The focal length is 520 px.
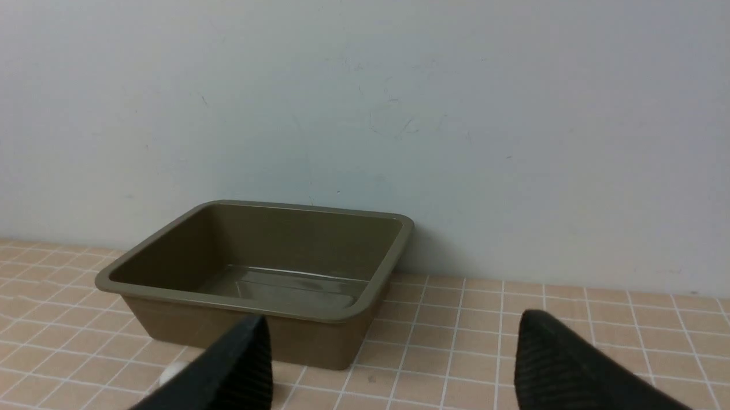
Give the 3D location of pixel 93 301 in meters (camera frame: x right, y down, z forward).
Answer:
(-0.354, 0.126, 0.694)

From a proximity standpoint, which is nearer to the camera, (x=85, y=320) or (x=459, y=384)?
(x=459, y=384)

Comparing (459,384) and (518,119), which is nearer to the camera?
(459,384)

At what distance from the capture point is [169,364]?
0.56 m

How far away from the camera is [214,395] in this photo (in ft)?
0.28

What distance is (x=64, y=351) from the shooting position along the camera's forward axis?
59.5 centimetres

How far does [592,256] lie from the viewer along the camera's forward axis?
2.052ft

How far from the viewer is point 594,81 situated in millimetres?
540

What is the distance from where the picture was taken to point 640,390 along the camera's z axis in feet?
0.26

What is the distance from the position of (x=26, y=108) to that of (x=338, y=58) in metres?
0.48

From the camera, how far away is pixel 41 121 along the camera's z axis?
0.76 m

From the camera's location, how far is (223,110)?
676 millimetres

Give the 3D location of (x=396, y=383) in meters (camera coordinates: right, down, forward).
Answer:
(0.031, 0.175, 0.510)

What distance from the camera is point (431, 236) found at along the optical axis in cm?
67.4

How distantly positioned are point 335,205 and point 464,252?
0.18 metres

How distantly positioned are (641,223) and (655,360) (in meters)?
0.16

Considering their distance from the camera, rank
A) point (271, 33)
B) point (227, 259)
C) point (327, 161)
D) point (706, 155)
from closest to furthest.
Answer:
point (706, 155) → point (271, 33) → point (327, 161) → point (227, 259)

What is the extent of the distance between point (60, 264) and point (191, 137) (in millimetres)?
305

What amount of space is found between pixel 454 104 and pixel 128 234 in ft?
1.77

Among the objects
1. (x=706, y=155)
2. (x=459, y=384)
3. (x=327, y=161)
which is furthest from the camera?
(x=327, y=161)

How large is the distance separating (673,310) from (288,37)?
0.54 m

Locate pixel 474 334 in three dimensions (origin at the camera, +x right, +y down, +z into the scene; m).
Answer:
(0.120, 0.142, 0.572)

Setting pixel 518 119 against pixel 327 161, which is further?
pixel 327 161
